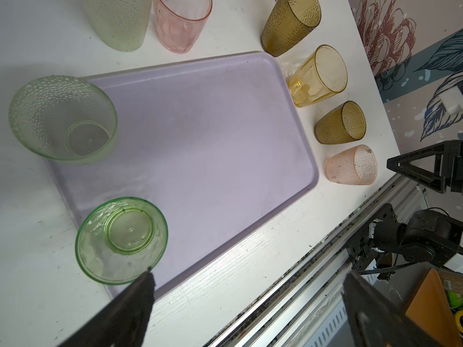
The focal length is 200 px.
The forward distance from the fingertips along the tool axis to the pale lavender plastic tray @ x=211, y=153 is 22.9 cm.
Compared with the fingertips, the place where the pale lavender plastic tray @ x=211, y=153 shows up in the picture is higher.
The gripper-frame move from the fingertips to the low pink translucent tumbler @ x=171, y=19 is 9.3 cm left, 13.4 cm up and 23.8 cm forward.
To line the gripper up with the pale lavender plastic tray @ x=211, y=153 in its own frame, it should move 5.5 cm left and 3.2 cm down.
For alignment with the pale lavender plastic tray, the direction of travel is left.
